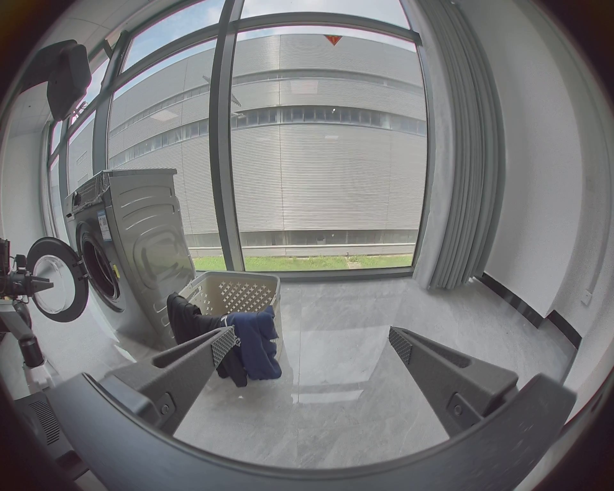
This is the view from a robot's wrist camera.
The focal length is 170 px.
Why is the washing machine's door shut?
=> It isn't shut; it's open
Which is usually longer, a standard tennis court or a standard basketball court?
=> A basketball court is usually longer than a tennis court.
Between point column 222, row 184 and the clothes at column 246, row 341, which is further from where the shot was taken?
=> point column 222, row 184
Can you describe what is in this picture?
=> A wide-angle view shows an open gripper in a bright room with a front-loading washing machine, a laundry basket with clothes hanging over its rim, and tall windows facing a grey building.
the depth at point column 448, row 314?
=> 80.1 cm
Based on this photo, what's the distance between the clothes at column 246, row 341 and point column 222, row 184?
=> 89.9 cm
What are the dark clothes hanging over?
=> The rim of the laundry basket
